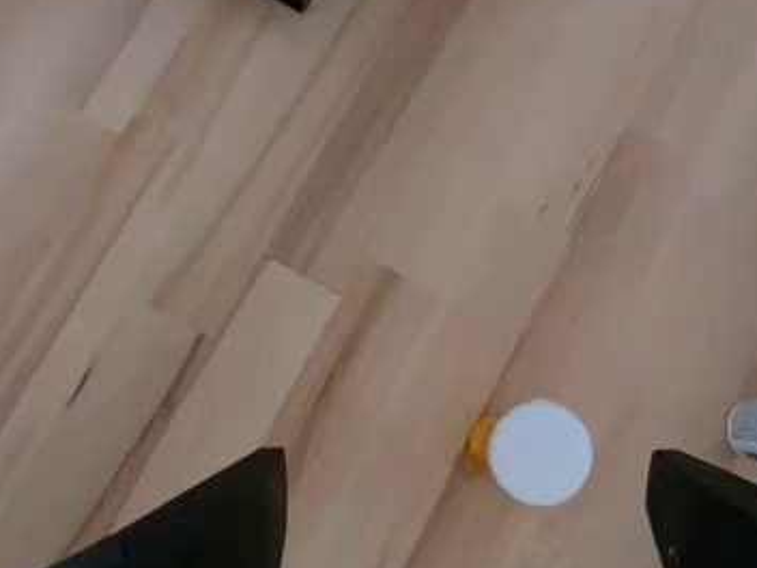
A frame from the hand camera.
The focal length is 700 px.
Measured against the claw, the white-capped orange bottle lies right.
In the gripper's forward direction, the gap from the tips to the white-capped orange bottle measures 17.2 centimetres.
